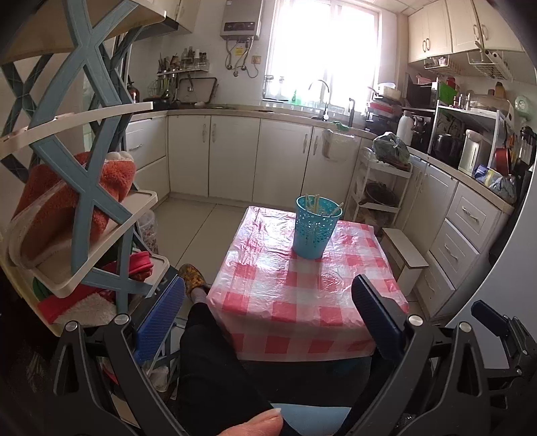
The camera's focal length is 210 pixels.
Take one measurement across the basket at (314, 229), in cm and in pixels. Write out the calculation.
Physical size ≈ 19.0 cm
Edges: (315, 258), (319, 197)
Apparent size = sqrt((319 - 315)^2 + (258 - 197)^2) = 61 px
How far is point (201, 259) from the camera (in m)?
1.16
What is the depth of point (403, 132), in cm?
126.2
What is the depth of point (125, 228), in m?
0.25
